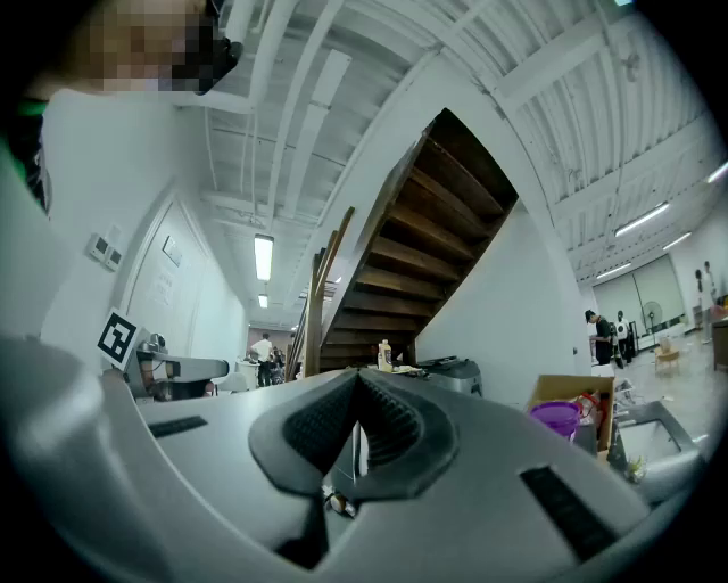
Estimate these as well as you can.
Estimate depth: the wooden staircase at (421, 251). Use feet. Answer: 5.0 ft
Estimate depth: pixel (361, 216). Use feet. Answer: 5.0 ft
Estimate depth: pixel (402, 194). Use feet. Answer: 3.7 ft
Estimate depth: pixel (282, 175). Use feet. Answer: 4.0 ft
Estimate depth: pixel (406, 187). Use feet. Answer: 3.5 ft
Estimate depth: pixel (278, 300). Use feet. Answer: 14.7 ft
